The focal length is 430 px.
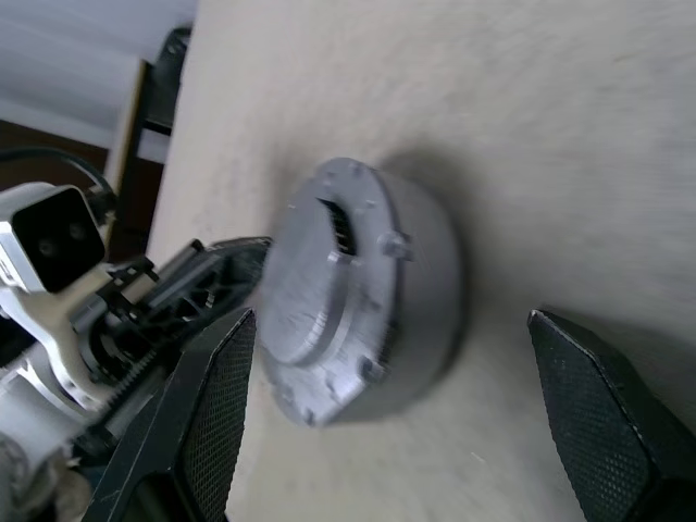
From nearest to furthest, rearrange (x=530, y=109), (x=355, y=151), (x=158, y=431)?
(x=158, y=431), (x=530, y=109), (x=355, y=151)

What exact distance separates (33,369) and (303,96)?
18.8 centimetres

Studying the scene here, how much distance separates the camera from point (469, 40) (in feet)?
0.438

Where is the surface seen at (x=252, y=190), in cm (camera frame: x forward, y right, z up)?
(28.3, -6.0, 4.6)

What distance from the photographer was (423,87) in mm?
149

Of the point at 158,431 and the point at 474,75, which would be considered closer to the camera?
the point at 158,431

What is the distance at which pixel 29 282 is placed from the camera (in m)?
0.179

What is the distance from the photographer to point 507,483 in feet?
0.326

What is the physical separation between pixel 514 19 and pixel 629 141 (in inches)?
2.13

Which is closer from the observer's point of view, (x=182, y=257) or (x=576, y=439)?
(x=576, y=439)

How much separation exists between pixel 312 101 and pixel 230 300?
0.368 feet

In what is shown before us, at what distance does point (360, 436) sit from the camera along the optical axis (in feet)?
0.486

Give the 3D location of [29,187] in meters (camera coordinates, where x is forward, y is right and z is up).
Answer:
(0.190, -0.140, 0.032)

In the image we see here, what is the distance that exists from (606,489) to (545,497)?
27 mm

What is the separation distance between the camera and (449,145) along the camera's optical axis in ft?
0.436

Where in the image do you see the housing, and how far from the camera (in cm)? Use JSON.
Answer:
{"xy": [359, 295], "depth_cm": 10.8}

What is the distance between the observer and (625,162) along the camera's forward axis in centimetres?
8.8

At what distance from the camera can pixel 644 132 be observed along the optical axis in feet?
0.283
